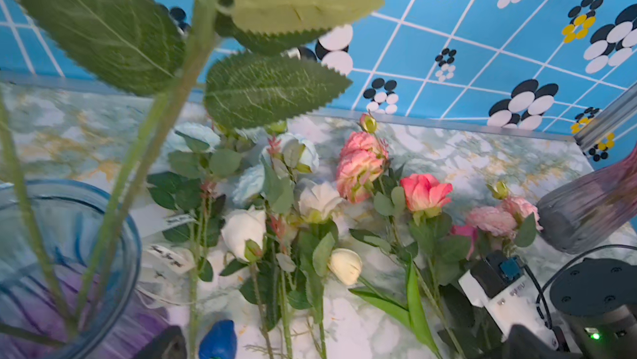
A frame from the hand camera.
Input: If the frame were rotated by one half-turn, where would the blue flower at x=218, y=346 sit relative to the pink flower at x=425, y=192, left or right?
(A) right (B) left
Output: A
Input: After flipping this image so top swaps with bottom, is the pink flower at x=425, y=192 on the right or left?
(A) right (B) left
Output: A
